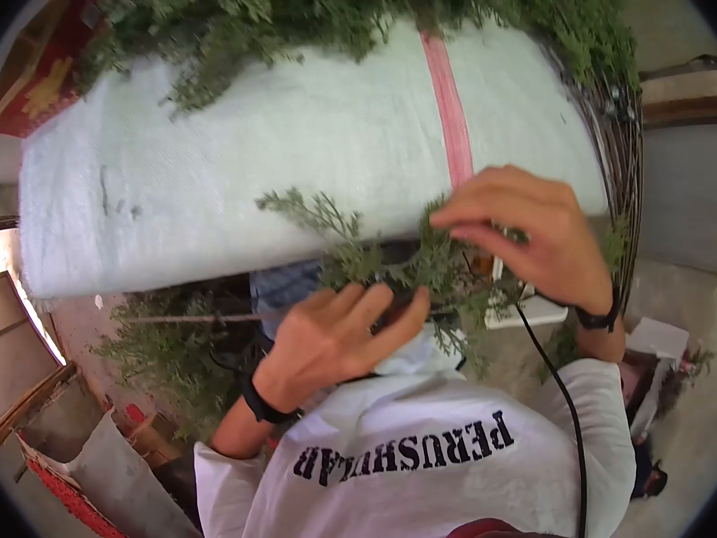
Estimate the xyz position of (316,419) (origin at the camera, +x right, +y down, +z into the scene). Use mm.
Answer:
(-50, 180, 293)

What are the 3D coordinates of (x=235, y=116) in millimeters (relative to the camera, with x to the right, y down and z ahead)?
(-111, -136, 202)

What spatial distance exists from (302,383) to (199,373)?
56.0cm

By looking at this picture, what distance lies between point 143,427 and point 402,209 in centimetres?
147.2

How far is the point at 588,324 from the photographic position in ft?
0.61

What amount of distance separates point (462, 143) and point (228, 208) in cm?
23.1

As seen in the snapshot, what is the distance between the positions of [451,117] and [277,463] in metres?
0.41

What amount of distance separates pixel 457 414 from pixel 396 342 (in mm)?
151

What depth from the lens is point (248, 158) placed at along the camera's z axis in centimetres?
21.3

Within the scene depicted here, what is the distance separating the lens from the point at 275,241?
0.779ft

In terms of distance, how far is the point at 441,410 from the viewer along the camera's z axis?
0.28 meters

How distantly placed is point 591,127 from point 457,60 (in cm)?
24.9

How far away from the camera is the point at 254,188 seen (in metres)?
0.22

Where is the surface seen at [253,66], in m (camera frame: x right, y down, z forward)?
(-0.099, -0.189, 0.194)

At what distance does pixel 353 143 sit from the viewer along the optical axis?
22.7cm

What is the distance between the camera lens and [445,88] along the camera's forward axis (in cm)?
23.0

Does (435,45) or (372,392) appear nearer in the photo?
(435,45)

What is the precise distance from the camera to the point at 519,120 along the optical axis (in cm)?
24.8

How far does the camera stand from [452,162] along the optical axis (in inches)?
9.63
